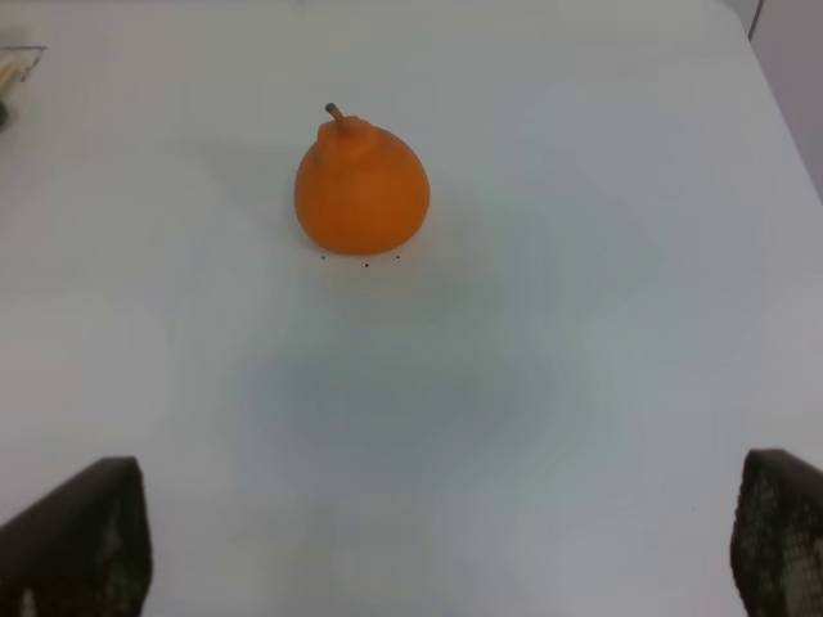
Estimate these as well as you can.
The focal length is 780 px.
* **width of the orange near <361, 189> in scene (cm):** 8.2
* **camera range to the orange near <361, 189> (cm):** 45.5
